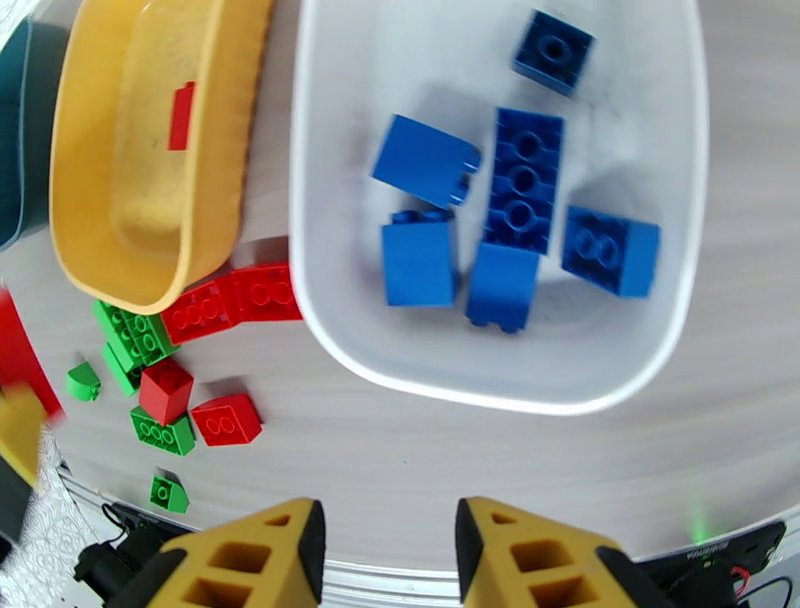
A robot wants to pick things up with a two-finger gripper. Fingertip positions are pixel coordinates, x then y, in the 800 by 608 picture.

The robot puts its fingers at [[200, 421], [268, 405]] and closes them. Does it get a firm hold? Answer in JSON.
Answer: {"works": true}

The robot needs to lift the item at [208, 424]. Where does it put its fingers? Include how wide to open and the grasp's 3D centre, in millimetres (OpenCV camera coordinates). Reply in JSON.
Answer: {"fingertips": [[216, 370], [258, 454]], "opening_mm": 72, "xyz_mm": [-118, 77, 289]}

